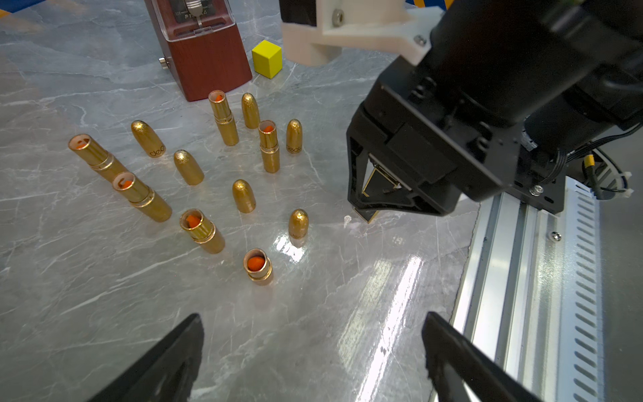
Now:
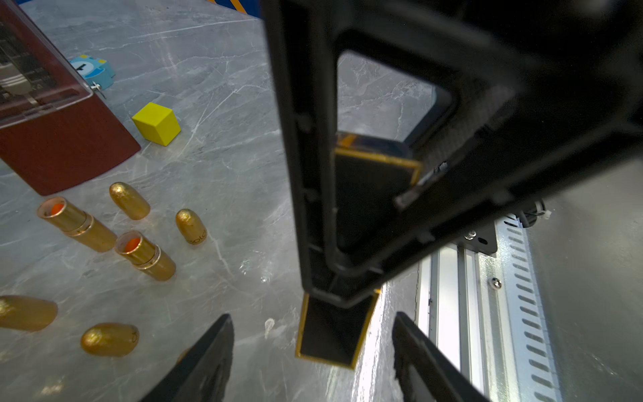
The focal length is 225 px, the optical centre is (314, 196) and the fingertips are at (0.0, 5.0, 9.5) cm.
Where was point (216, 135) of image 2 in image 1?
[309, 76]
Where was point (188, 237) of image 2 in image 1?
[290, 145]
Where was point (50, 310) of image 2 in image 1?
[201, 173]
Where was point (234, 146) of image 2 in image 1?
[324, 86]
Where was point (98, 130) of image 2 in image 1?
[232, 54]
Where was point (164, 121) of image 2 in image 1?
[275, 56]
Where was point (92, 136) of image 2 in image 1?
[227, 58]
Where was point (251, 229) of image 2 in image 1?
[336, 151]
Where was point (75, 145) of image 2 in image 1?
[217, 63]
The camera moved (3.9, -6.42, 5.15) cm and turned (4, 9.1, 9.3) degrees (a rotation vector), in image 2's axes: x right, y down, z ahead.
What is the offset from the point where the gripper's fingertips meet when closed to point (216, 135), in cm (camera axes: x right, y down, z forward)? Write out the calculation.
In image 1: (309, 76)
Lens distortion: small
Without the rotation = (309, 76) rotated by (-4, -9.1, -9.3) degrees = (256, 98)
Disparity in x = 256 - 216 = 40 px
Pixels from centre = 256 - 314 = -58 px
Depth = (focal length · move right - pixels from centre · move ahead) / disparity = (225 · 3.9 - (-58) · 5.15) / 40 = (877.5 - (-298.7)) / 40 = 1176.2 / 40 = 29.4 cm
Right of the camera ≈ -12.8 cm
Down from the camera ≈ -7.5 cm
Offset = (right, down, depth) - fingertips = (-12.8, -7.5, 29.4) - (0.0, 5.0, 9.5) = (-12.8, -12.5, 19.9) cm
Would closing now pinch that exact spot? no
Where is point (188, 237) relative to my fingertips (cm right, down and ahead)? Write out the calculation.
In image 1: (290, 145)
Lens distortion: small, but non-square pixels can throw off triangulation
Depth ≈ 20.3 cm
Right of the camera ≈ -11.4 cm
Down from the camera ≈ 3.4 cm
Offset = (right, down, depth) - fingertips = (-11.4, 3.4, 20.3) - (0.0, 5.0, 9.5) = (-11.4, -1.6, 10.8) cm
Would closing now pinch that exact spot? no
